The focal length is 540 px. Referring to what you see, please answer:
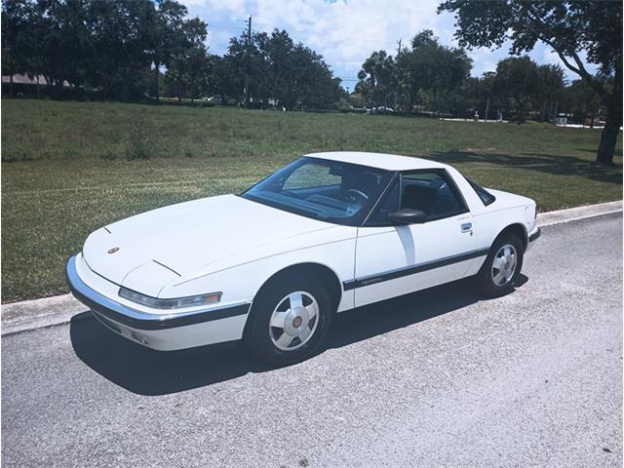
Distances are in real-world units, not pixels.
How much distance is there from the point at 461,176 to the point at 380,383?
2.36 meters

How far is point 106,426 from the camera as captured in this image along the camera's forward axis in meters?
3.04

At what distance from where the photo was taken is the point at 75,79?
76.4 meters

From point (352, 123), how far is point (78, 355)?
40.1 meters

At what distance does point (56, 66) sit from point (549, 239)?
7876 centimetres

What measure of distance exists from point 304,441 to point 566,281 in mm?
4282

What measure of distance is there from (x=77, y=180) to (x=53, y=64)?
72.6m

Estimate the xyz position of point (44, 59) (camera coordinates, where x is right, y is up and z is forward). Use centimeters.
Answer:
(-3567, 2319, 7238)

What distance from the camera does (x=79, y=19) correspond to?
236 ft

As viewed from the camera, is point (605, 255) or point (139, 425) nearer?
point (139, 425)

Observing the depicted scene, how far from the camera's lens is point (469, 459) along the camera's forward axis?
288 centimetres

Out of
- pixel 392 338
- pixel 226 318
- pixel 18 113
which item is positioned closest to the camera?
pixel 226 318

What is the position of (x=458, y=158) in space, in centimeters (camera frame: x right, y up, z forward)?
(529, 272, 1956)

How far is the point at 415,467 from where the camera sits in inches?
110

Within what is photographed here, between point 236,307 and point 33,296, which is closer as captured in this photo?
point 236,307

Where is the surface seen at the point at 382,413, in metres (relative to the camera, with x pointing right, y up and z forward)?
(0.43, -1.09, 3.28)

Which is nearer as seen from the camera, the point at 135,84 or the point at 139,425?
the point at 139,425

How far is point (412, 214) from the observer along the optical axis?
4.14 meters

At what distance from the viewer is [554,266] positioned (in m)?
6.63

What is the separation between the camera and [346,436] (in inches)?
120

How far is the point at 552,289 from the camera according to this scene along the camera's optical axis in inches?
228

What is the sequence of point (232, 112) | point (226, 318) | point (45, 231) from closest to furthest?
point (226, 318), point (45, 231), point (232, 112)

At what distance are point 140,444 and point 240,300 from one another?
3.25ft
